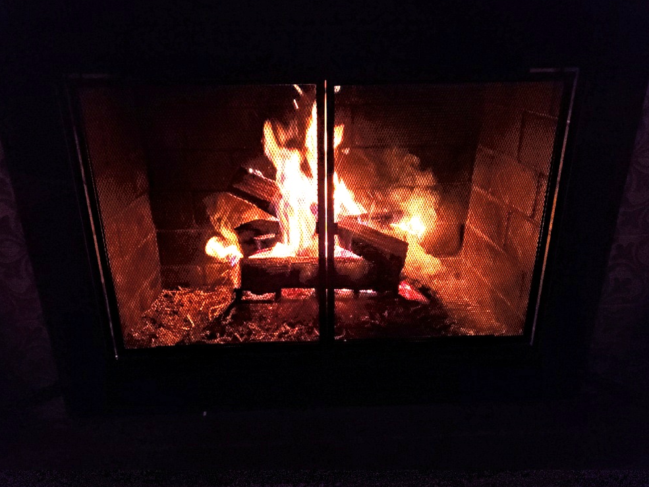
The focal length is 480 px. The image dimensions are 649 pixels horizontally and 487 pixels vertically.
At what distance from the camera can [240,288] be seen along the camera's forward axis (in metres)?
1.55

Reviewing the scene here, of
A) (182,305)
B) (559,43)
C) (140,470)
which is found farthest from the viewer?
(182,305)

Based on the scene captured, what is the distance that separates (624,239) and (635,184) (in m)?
0.16

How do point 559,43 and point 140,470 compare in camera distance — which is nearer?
point 559,43

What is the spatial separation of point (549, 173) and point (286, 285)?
810mm

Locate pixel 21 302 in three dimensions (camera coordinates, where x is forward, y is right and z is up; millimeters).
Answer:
(1331, -846, -163)

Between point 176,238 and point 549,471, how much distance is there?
1.23 m

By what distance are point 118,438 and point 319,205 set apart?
850 millimetres

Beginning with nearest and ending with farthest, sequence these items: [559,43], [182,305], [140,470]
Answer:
[559,43], [140,470], [182,305]

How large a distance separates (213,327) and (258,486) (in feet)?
1.67

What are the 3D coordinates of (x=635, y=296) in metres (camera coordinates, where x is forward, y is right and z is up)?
(1.40, 0.91, -0.15)

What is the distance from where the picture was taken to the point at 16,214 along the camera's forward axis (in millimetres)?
1234

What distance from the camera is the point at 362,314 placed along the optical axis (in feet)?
5.04

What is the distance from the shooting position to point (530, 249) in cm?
133

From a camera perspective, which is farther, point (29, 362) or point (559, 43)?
point (29, 362)

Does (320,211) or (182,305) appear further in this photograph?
(182,305)

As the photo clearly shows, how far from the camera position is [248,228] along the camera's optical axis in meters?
1.49

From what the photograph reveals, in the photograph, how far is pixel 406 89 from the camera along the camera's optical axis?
48.1 inches

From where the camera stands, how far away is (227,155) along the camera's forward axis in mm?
1362

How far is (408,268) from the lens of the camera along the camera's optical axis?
4.85ft

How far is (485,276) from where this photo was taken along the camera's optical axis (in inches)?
58.0

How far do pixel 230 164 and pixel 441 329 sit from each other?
0.81 m

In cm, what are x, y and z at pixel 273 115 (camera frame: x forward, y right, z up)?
(128, -14, 34)
